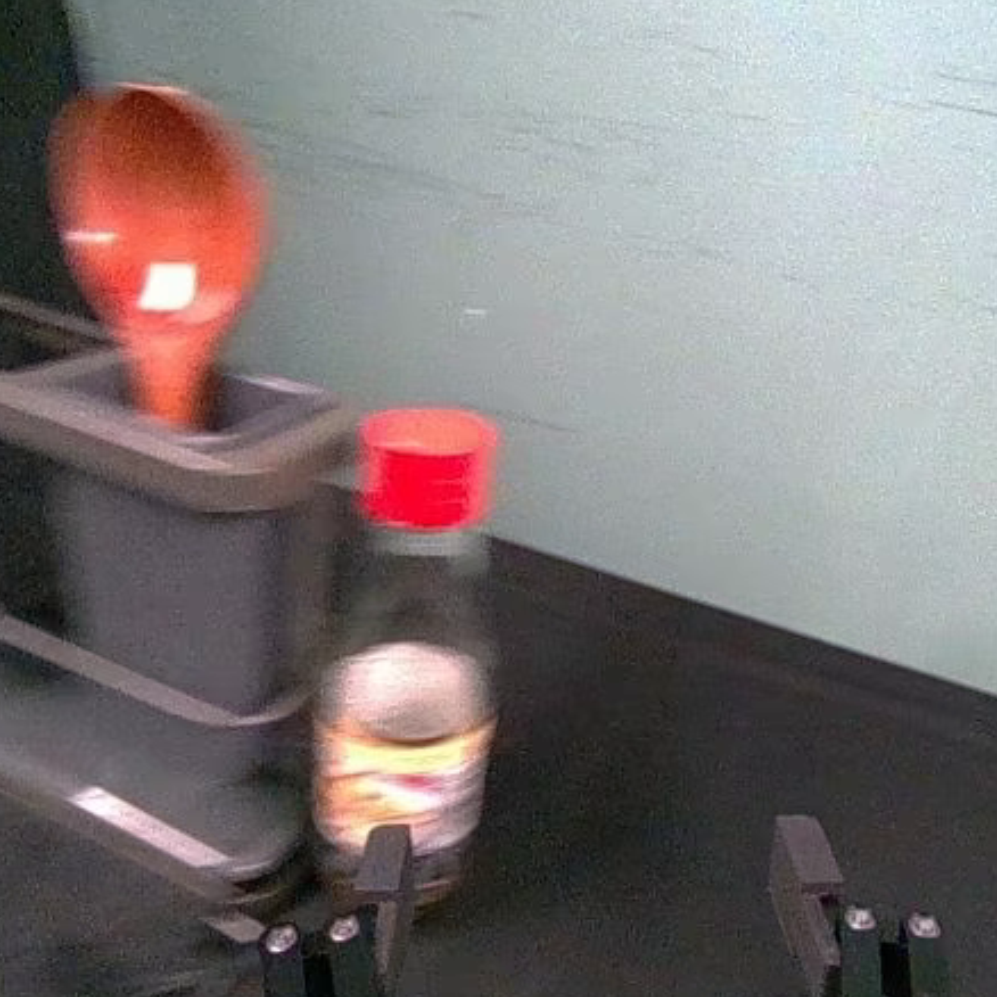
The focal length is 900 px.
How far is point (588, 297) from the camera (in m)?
0.762
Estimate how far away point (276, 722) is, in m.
0.273
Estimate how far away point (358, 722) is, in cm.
25.7
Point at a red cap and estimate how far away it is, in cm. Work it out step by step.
Pixel: (429, 456)
Endpoints: (365, 470), (490, 470)
Apparent size = 490 − 365 = 125 px
Physical size ≈ 3.2 cm
Distance = focal length × physical size / apparent size = 900 × 3.2 / 125 = 23.0 cm
